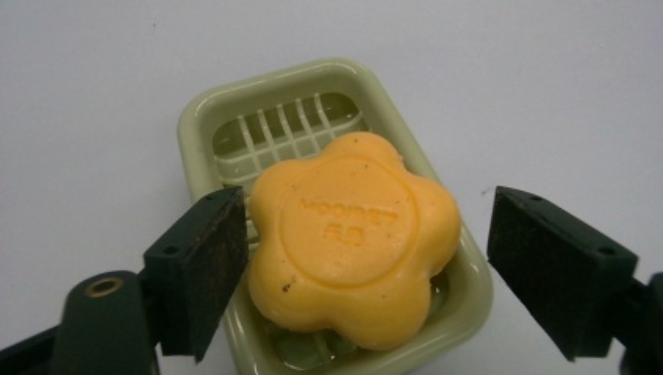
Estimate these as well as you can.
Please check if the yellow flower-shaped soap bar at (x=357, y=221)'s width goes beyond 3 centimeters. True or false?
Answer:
true
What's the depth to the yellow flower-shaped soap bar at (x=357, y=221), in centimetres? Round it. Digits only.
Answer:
8
